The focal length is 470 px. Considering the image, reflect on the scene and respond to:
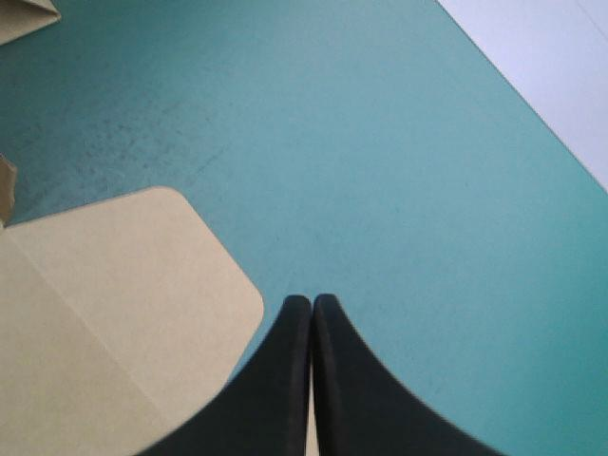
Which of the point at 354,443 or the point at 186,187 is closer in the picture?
the point at 354,443

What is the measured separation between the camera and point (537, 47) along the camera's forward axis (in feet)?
1.703

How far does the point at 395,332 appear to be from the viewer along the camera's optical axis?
0.395m

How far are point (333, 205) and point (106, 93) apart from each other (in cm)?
18.9

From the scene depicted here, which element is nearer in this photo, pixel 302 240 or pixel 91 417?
pixel 91 417

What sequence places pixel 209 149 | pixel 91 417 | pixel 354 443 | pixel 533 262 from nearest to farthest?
pixel 354 443
pixel 91 417
pixel 209 149
pixel 533 262

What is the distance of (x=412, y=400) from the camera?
74 millimetres

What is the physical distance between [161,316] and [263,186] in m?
0.120

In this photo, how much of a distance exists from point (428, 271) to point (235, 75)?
0.779 ft

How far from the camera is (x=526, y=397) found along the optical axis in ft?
1.466

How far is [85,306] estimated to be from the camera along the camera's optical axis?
0.297 m

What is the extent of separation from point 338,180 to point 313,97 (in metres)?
0.073

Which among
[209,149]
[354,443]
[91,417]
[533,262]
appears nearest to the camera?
[354,443]

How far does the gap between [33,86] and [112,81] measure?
0.048 meters

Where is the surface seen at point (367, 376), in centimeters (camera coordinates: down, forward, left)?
(2.9, 8.1, -1.1)

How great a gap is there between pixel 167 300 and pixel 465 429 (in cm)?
28.0

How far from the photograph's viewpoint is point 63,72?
31.3 centimetres

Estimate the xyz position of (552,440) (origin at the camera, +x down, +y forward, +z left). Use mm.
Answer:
(224, 451, -238)

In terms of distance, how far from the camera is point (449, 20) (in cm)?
48.9

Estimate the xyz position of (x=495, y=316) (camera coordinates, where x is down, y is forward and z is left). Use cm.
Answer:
(10.5, 44.8, -18.2)

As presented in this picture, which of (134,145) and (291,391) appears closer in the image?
(291,391)

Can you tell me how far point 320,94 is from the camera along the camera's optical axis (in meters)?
0.401

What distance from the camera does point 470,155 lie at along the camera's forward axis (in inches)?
18.49
